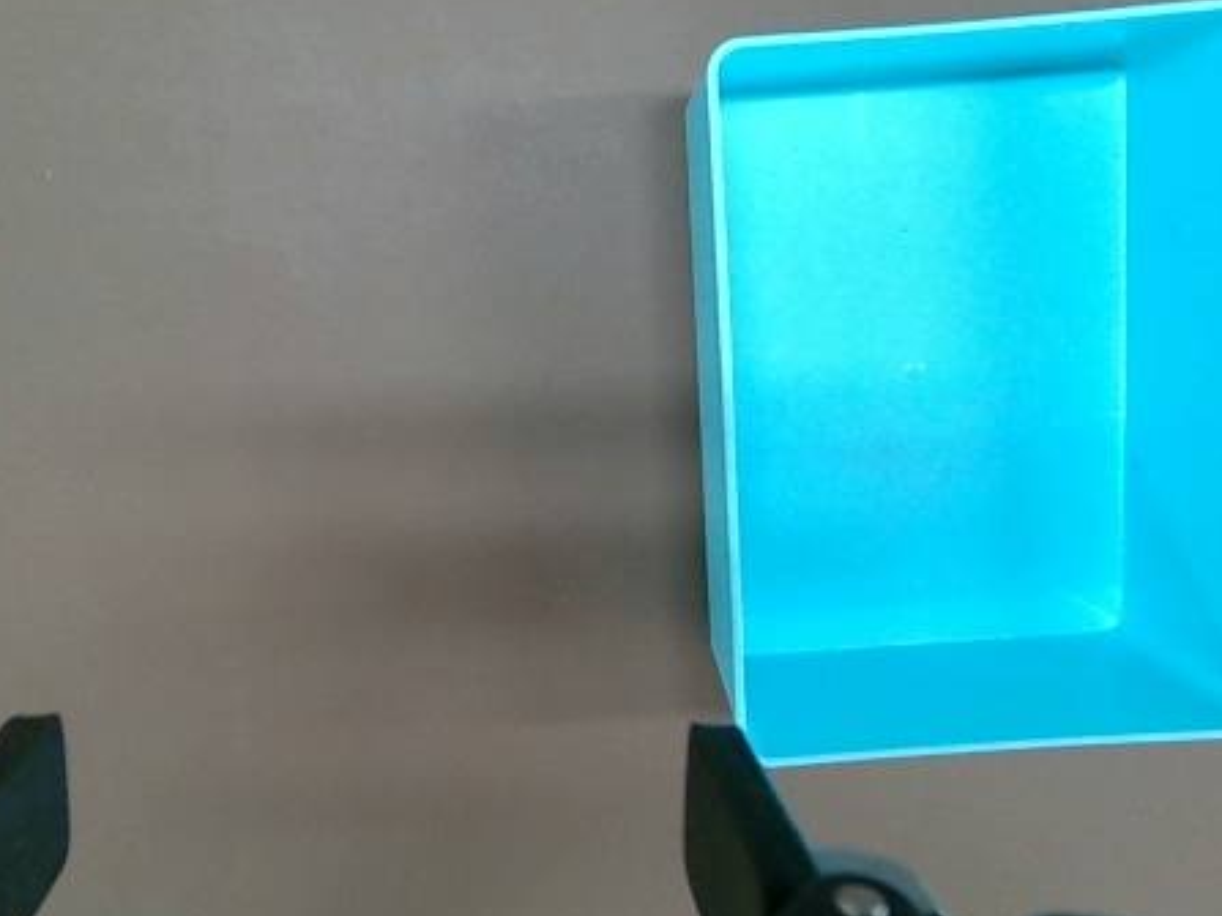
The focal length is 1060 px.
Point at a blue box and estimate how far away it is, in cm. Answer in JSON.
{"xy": [990, 250], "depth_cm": 54.0}
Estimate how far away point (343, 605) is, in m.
0.575
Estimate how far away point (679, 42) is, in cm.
53.5
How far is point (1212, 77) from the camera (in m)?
0.469
